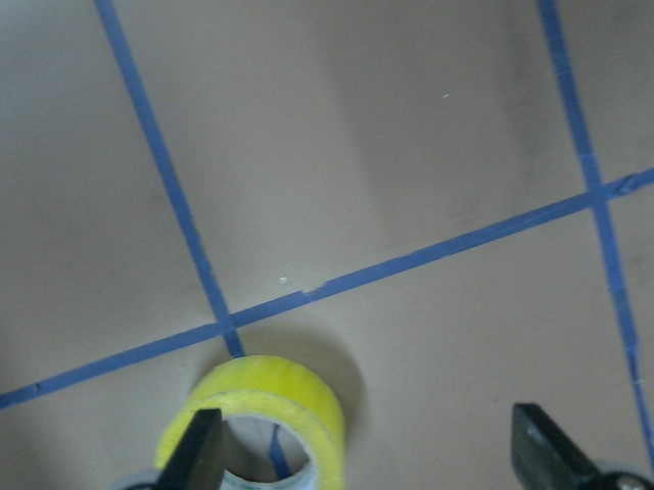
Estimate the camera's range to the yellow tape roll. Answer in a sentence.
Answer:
From the viewpoint of this photo, the yellow tape roll is 274 millimetres away.
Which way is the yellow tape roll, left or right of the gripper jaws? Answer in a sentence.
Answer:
Relative to the end effector, the yellow tape roll falls on the left.
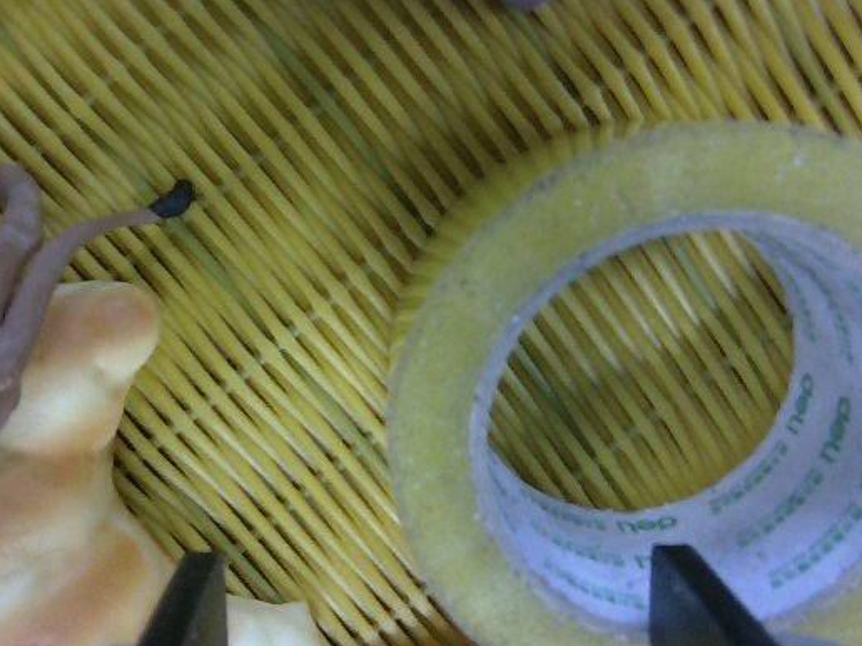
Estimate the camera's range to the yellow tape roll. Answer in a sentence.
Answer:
From the viewpoint of this photo, the yellow tape roll is 143 millimetres away.
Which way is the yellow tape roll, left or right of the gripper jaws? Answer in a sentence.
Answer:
Relative to the end effector, the yellow tape roll falls on the right.
